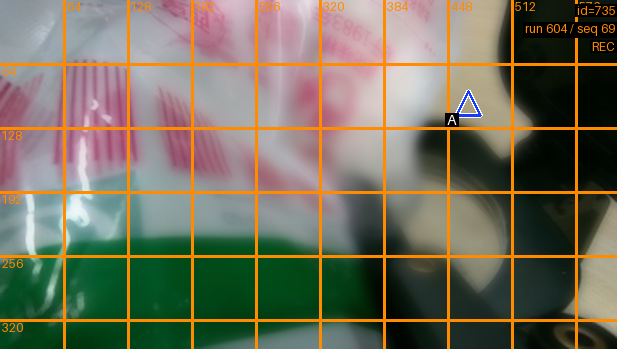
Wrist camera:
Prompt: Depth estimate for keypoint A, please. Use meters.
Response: 0.252m, roughly.

